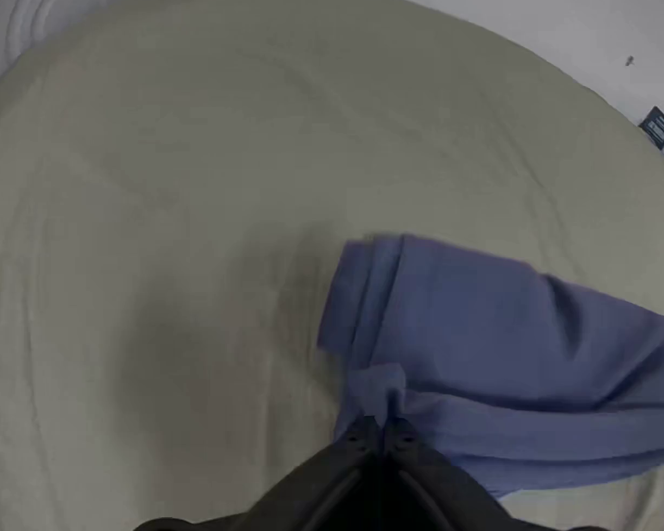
depth to pixel (634, 223) (cm) ... 25.3
pixel (588, 355) / pixel (389, 42) distance (cm) ... 40.9
pixel (244, 147) camera range (cm) ... 18.7
3D dist pixel (351, 183) to pixel (244, 147) (cm) ... 7.3
pixel (179, 138) depth (cm) ... 18.5
lens-to-pixel (389, 42) distance (cm) ... 33.4
farthest of pixel (149, 239) and pixel (351, 183) ... pixel (351, 183)
